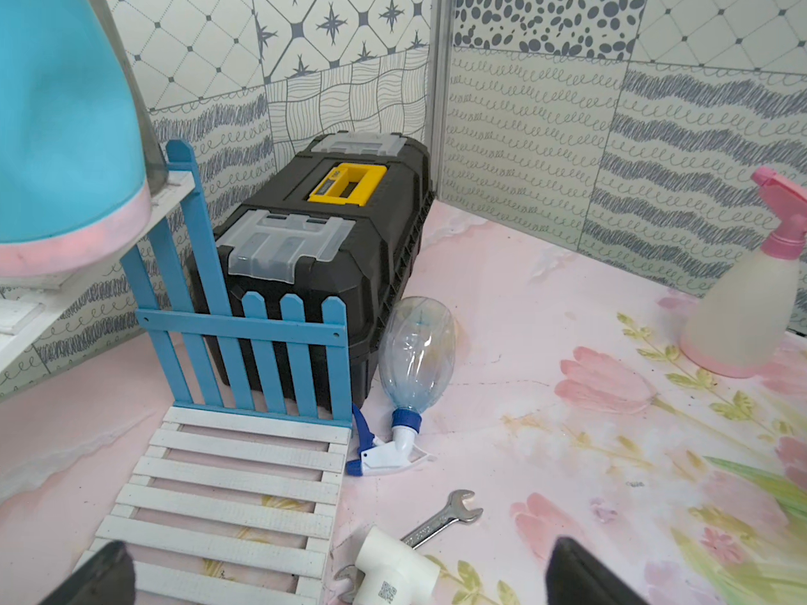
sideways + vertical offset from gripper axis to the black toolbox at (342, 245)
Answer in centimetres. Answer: right 0.2 cm / down 4.1 cm
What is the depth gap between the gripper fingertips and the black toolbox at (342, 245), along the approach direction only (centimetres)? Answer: 34.2 cm
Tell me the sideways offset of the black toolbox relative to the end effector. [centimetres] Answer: right 0.2 cm
